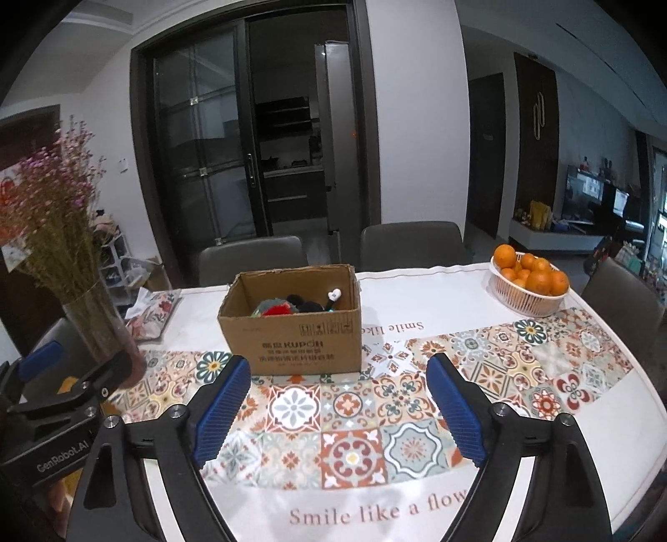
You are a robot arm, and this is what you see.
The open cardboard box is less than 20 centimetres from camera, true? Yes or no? no
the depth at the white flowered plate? not visible
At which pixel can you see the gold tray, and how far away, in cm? not in this picture
